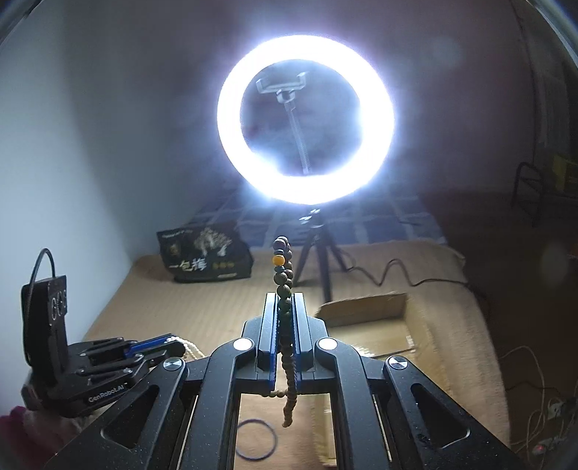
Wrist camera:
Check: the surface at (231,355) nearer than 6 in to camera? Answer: Yes.
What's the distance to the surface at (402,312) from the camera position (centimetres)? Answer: Roughly 35.9 cm.
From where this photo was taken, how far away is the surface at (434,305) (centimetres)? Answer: Roughly 36.9 cm.
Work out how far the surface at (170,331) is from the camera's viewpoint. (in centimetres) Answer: Roughly 42.9 cm.
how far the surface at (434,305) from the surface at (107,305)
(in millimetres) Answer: Roughly 877 mm.
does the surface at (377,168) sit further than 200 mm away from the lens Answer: Yes.
